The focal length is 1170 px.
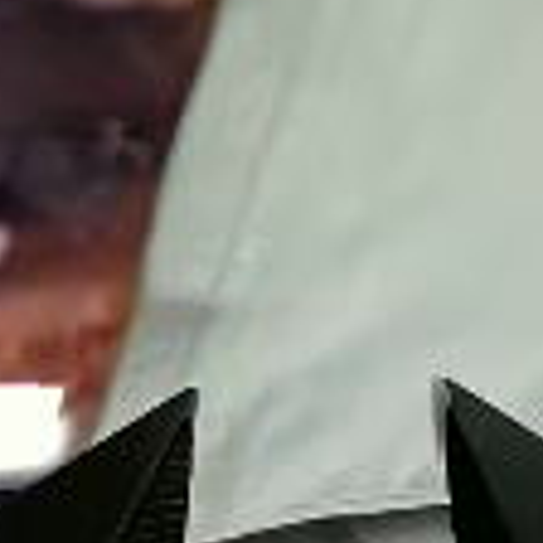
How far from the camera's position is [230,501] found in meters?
0.248

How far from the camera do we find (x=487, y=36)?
0.682 feet

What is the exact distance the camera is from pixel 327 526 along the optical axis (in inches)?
10.67

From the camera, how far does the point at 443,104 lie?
21.3 cm

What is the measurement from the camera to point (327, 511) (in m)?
0.268

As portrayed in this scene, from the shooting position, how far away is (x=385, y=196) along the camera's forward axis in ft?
0.723

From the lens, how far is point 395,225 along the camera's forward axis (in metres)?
0.226

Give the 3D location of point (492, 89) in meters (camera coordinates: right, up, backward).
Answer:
(0.041, 0.034, -0.217)

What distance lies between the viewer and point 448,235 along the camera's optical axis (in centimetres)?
23.5

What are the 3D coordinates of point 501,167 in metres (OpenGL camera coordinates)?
(0.046, 0.021, -0.231)

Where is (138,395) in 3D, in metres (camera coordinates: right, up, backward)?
(-0.025, -0.023, -0.220)

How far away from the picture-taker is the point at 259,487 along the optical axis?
250 mm
